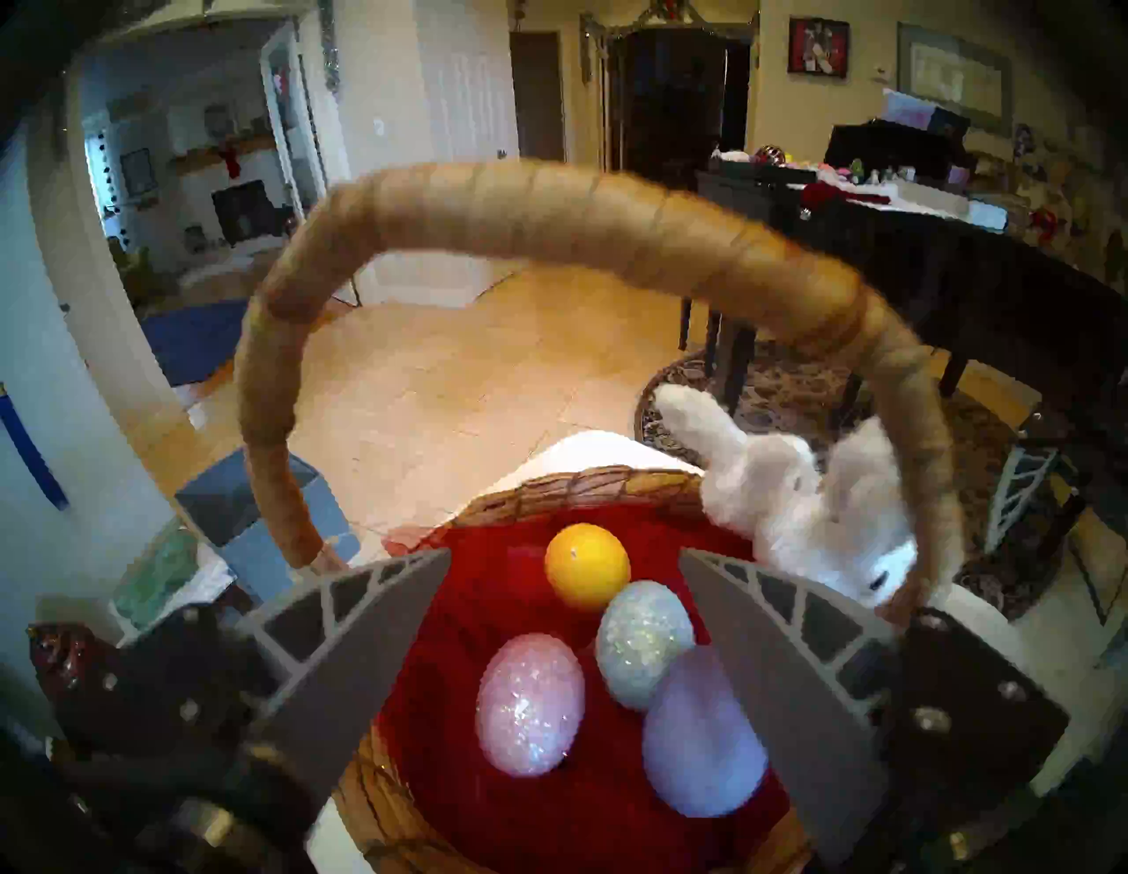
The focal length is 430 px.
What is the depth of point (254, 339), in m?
0.08
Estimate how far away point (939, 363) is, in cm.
200.5
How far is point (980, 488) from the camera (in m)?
1.34
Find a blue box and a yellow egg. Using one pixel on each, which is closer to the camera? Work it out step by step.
Blue box: at (217, 499), depth ~ 118.2 cm
Yellow egg: at (585, 560), depth ~ 18.9 cm
Comparison: 18.9 < 118.2
Closer to the camera: yellow egg
